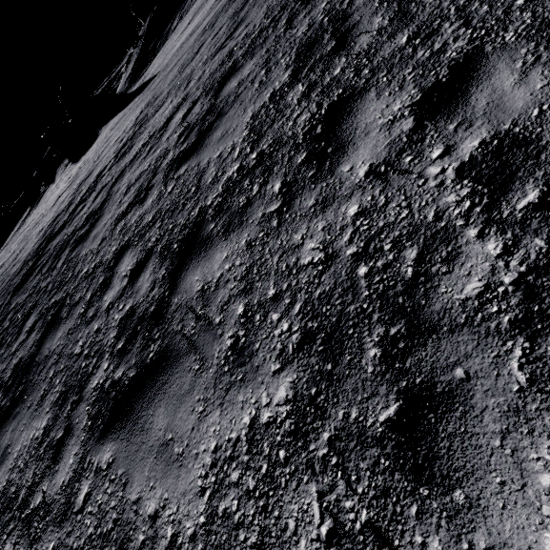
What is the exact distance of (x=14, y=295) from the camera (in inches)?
377

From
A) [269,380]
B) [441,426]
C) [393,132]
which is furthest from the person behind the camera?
[393,132]

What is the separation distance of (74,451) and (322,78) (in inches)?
199

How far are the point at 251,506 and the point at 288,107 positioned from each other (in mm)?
3961

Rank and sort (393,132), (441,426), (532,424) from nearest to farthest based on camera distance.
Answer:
(532,424), (441,426), (393,132)

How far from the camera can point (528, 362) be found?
131 centimetres

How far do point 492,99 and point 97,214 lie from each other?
8.18m

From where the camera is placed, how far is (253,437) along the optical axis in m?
2.00

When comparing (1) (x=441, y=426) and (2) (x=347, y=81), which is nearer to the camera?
(1) (x=441, y=426)

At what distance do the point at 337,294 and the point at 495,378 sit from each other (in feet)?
3.19

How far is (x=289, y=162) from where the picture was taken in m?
3.20

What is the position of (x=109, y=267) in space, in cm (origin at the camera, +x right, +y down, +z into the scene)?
(-288, -13, 529)

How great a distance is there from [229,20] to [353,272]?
32.6 feet

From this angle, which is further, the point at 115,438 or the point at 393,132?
the point at 115,438

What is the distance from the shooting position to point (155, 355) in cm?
318

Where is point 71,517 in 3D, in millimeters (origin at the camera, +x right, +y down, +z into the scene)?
(-1930, 2304, 2851)

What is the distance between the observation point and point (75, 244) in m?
7.68

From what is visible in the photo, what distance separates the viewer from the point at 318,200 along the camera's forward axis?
2.64 m

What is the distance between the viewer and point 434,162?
2073 millimetres

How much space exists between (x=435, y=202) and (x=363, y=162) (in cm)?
78

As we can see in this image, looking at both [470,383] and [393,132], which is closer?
[470,383]

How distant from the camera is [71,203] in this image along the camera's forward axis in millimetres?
11225

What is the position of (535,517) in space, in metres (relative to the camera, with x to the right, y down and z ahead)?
(0.95, 0.89, 1.10)
